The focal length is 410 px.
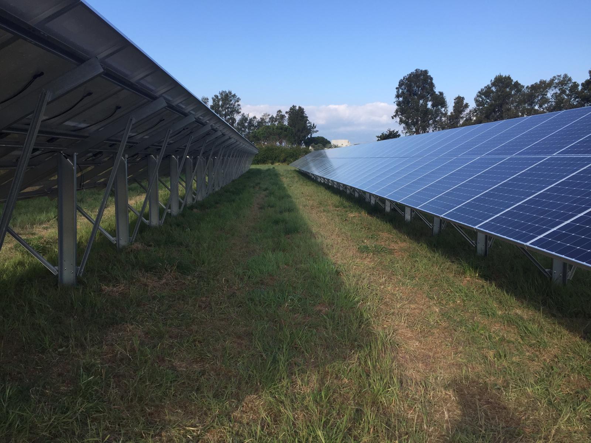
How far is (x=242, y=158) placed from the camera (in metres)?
31.5

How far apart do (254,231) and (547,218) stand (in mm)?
6130

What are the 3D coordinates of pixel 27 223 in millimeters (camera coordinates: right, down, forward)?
(-6678, 60, 10094)

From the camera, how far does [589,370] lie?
338cm

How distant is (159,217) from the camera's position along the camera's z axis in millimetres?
9398

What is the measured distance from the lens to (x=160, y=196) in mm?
15305

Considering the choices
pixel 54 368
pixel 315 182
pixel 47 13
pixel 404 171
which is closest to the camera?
pixel 47 13

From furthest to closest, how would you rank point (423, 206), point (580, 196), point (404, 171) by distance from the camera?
point (404, 171) > point (423, 206) > point (580, 196)

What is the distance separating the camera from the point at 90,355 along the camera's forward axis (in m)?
3.60

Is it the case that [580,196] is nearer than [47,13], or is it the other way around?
[47,13]

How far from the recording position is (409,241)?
812cm

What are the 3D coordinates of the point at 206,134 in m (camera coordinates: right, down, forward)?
(-2.52, -2.46, 11.52)

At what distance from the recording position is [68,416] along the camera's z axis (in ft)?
9.40

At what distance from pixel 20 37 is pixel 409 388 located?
12.6 feet

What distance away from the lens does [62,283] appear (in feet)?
16.3

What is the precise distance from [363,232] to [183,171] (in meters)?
17.7

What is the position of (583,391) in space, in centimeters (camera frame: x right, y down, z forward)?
(223, 131, 313)

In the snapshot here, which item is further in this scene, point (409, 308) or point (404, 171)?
point (404, 171)

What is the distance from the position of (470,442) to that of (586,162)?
437cm

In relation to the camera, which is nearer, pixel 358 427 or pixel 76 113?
pixel 358 427

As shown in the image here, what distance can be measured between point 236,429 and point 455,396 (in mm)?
1717

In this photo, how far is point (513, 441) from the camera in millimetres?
2695

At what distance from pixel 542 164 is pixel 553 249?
9.82ft
